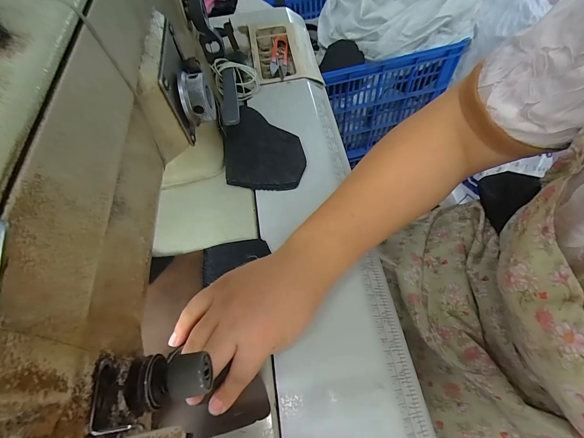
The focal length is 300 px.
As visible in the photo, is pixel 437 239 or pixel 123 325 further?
pixel 437 239

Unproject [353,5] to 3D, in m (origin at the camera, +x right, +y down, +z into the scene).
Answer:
(0.141, -0.487, 0.685)

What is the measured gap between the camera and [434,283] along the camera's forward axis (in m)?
0.420

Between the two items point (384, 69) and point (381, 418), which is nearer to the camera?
point (381, 418)

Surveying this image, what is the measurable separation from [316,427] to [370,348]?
0.248 ft

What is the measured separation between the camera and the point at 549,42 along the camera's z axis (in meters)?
0.207

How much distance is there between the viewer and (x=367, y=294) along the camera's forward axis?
293mm

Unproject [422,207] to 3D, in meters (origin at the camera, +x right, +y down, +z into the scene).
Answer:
(0.123, -0.011, 0.285)

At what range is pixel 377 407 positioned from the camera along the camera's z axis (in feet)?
0.794

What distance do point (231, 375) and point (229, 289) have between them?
64 mm

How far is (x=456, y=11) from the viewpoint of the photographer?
0.639 m

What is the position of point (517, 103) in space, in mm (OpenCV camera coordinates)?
(172, -88, 229)

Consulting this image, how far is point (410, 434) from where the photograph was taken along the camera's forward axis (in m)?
0.238

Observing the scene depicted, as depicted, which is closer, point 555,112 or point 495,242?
point 555,112

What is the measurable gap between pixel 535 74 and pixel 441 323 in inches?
11.85

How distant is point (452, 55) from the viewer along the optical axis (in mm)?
686

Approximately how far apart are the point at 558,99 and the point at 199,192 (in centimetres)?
33.5

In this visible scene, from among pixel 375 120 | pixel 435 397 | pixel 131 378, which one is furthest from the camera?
pixel 375 120

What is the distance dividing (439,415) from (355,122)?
655 millimetres

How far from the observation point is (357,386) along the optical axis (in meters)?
0.251

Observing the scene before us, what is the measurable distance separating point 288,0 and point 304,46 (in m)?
0.544

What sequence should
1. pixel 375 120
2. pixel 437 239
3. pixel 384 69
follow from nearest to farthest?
pixel 437 239 → pixel 384 69 → pixel 375 120

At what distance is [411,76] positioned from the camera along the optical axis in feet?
2.349
